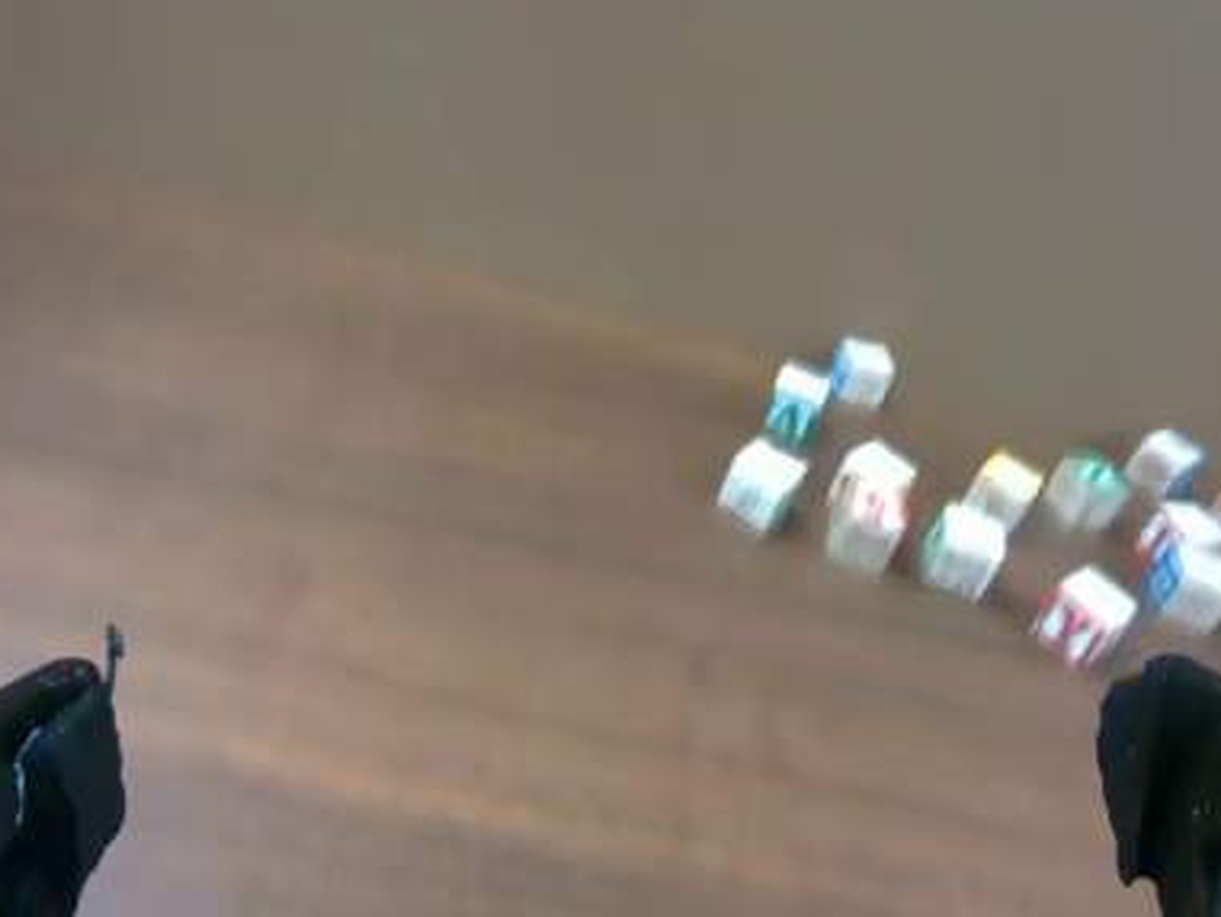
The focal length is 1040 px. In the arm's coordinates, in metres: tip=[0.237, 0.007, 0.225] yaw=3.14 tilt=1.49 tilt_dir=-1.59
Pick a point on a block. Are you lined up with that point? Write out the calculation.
Block: pixel (761, 488)
Spot straight below the gripper: below the picture
Offset right in the picture ~ 0.132 m
Offset up in the picture ~ 0.347 m
Picture right, in the arm's axes = (cos(yaw), sin(yaw)) = (cos(3.14), sin(3.14)) = (-1.000, 0.002)
Picture up, in the arm's axes = (-sin(yaw), cos(yaw)) = (-0.002, -1.000)
Move = offset right * picture right + offset up * picture up = 0.132 * (-1.000, 0.002) + 0.347 * (-0.002, -1.000) = (-0.133, -0.347) m
Target = tip + move = (0.237, 0.007) + (-0.133, -0.347) = (0.104, -0.340) m
Distance to move = sqrt((-0.133)**2 + (-0.347)**2) = 0.372 m
Lined up (within 0.02 m)? 0.372 >= 0.02, so no
